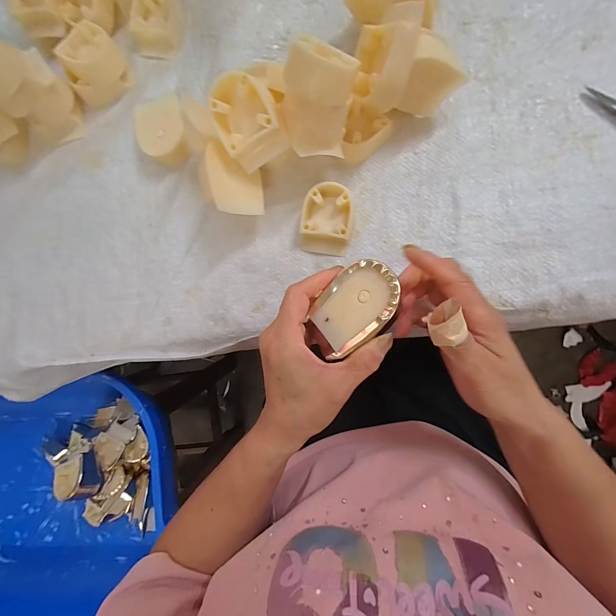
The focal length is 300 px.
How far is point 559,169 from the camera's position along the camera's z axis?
0.259 metres

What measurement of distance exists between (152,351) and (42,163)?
248 mm

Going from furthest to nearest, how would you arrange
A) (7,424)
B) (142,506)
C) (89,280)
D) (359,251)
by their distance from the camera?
(7,424), (142,506), (89,280), (359,251)

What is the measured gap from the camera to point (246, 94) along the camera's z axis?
21.8cm

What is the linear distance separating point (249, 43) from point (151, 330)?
298 mm

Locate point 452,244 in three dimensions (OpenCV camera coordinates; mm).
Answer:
(130, -57, 269)

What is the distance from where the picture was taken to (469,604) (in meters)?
0.161

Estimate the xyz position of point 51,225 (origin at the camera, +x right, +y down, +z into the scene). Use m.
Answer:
(-0.279, -0.090, 0.326)

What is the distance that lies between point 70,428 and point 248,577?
0.581 metres

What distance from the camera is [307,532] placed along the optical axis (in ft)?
0.682

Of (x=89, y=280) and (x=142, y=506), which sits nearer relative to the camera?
(x=89, y=280)

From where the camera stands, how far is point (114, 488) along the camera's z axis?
47.7cm

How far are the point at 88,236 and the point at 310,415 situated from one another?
301 millimetres

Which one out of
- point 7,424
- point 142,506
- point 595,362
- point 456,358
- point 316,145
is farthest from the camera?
point 595,362

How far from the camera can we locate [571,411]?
2.902 feet

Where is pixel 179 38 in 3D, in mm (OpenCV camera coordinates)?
(-135, -284, 314)

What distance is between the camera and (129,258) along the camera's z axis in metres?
0.309

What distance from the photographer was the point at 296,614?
158 millimetres

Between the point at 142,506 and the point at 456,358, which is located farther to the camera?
the point at 142,506

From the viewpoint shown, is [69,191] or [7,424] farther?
[7,424]

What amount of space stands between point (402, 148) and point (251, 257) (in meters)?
0.175

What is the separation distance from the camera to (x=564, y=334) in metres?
0.871
